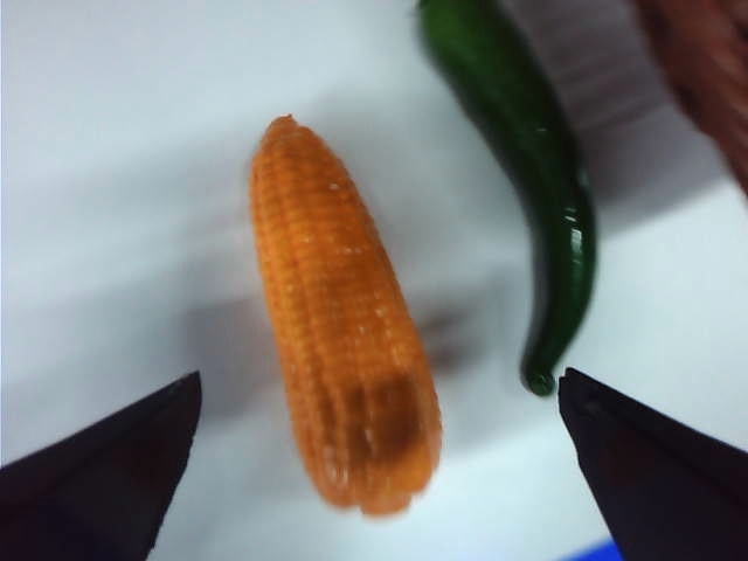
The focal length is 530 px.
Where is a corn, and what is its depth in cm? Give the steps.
Position in the image: (357, 376)
Opposite edges: (302, 127), (386, 513)
Size in the image = sqrt((386 - 302)^2 + (513 - 127)^2) = 395 px
Real size: about 13.2 cm
Depth = focal length * real size / size in the image = 530 * 13.2 / 395 = 17.7 cm
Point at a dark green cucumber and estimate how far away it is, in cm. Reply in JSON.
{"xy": [484, 57], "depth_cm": 19.5}
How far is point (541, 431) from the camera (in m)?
0.212
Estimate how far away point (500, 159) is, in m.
0.223
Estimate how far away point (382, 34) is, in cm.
22.3
